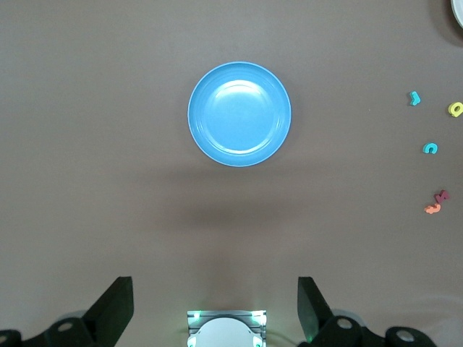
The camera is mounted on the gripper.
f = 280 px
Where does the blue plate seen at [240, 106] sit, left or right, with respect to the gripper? right
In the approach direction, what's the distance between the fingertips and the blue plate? 0.398 m
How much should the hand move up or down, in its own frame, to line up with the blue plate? up by 0.164 m
